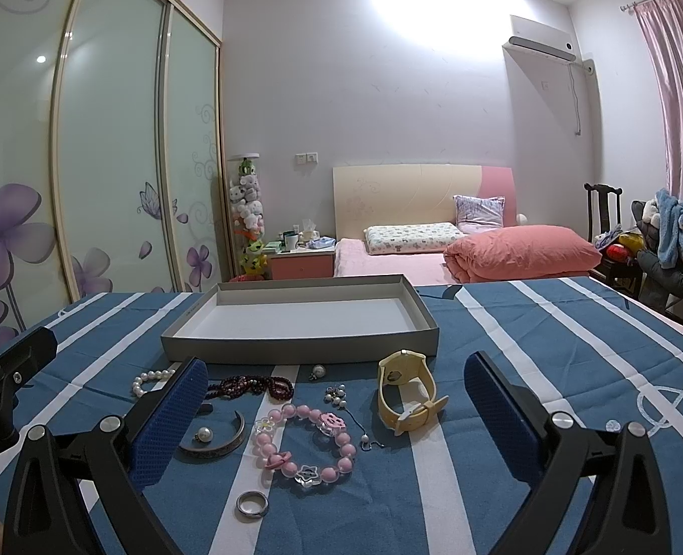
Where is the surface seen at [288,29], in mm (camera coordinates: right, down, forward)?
(-425, -2017, 1900)

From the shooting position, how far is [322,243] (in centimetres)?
218.2

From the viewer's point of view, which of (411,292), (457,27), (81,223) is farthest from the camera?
(457,27)

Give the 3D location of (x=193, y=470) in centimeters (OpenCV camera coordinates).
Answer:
(-11.1, 14.8, 18.1)

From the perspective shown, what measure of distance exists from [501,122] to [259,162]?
6.601 feet

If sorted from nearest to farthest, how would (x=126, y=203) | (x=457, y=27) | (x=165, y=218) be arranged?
(x=126, y=203)
(x=165, y=218)
(x=457, y=27)

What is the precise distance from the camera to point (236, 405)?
262 mm

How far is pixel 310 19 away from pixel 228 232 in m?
1.921

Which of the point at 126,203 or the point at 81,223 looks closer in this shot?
the point at 81,223

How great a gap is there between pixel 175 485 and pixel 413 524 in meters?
0.167

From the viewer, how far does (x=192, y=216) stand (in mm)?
1785

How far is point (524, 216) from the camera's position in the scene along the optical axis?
2.287 metres

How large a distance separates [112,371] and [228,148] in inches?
90.45

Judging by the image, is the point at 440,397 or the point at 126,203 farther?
the point at 126,203

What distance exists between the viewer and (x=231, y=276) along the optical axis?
7.968ft

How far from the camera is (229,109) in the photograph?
2.103 meters

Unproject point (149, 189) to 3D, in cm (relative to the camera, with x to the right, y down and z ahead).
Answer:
(-100.0, -45.1, 134.0)

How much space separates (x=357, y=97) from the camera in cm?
207.8

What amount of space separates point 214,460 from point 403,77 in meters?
2.559

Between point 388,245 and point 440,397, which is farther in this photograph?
point 388,245

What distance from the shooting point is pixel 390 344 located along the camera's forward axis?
0.319m

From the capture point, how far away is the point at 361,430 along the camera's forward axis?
23.1cm

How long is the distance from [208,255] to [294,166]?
36.31 inches
